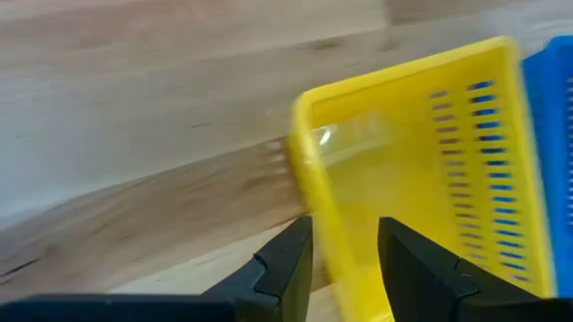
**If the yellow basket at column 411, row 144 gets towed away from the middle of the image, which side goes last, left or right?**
left

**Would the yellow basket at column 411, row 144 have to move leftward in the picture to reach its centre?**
yes

